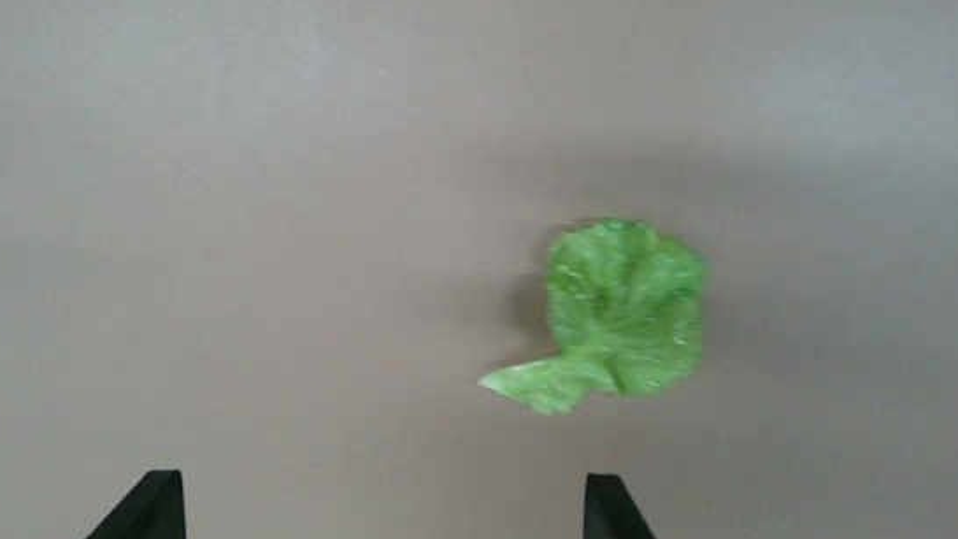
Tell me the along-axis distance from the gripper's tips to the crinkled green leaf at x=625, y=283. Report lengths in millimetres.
302 mm.
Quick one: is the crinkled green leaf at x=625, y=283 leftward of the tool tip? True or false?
False.
